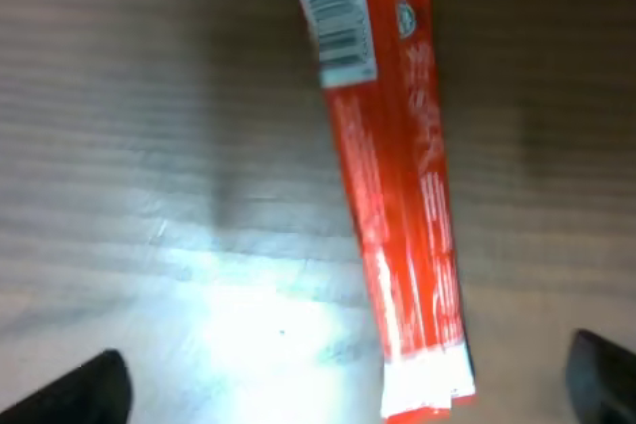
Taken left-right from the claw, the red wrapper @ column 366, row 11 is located 0.007 meters right.
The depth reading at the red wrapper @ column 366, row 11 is 0.110 meters.
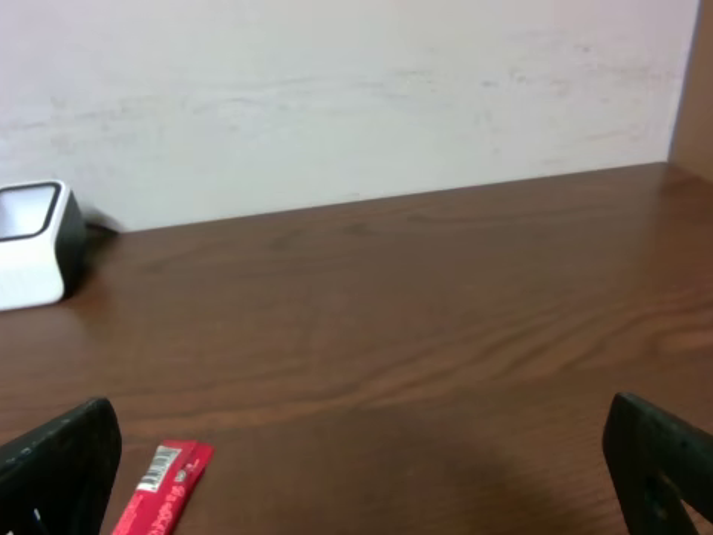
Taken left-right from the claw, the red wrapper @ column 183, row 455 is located 0.103 meters left.
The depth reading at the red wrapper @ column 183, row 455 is 0.286 meters.
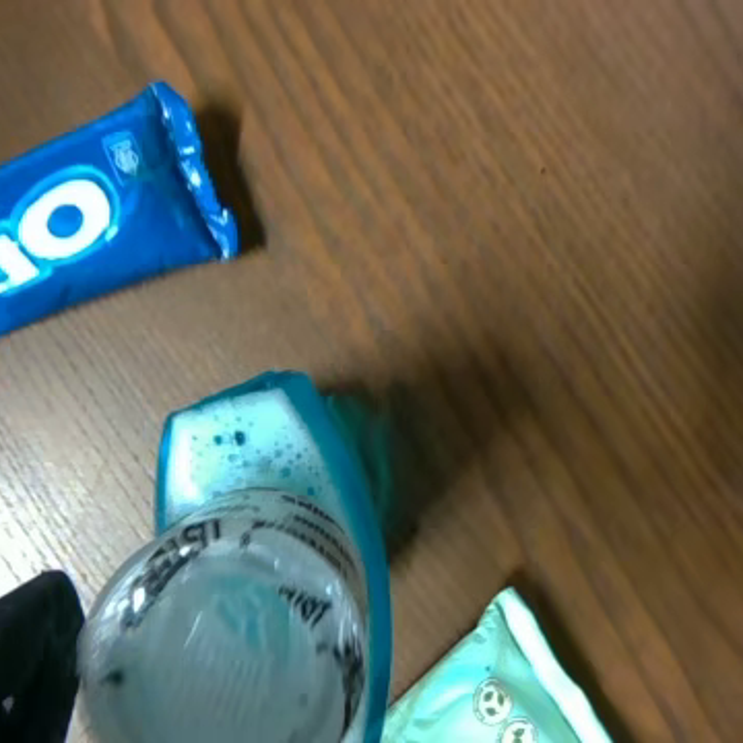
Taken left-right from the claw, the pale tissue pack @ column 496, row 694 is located 0.031 meters right.
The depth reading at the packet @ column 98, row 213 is 0.216 meters.
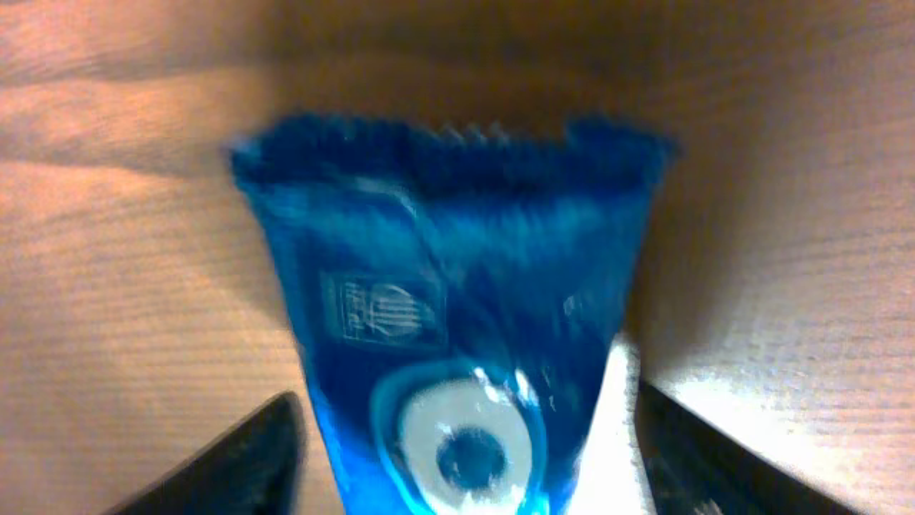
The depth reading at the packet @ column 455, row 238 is 0.060 meters.
